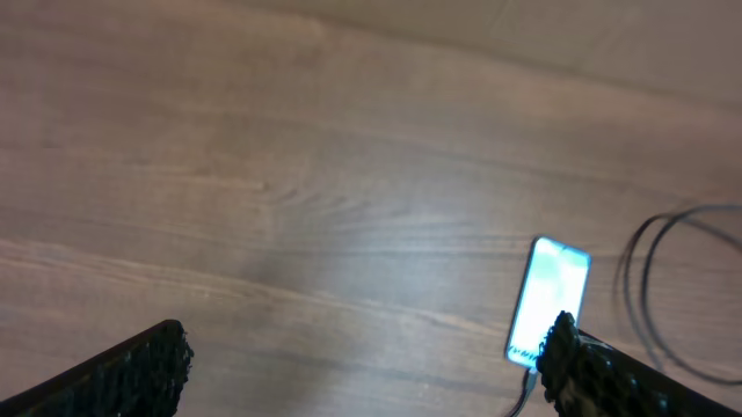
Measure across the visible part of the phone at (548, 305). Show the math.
Actual size ≈ 15.5 cm
Edges: (533, 366), (564, 245)
Apparent size = √((564 − 533)² + (366 − 245)²) = 125 px
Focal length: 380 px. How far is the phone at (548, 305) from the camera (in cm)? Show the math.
Depth = focal length × actual size / apparent size = 380 × 15.5 / 125 = 47.1 cm
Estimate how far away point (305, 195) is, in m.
0.472
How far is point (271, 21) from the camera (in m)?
0.526
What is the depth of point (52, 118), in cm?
46.3
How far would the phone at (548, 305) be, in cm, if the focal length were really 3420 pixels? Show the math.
Depth = focal length × actual size / apparent size = 3420 × 15.5 / 125 = 424.1 cm
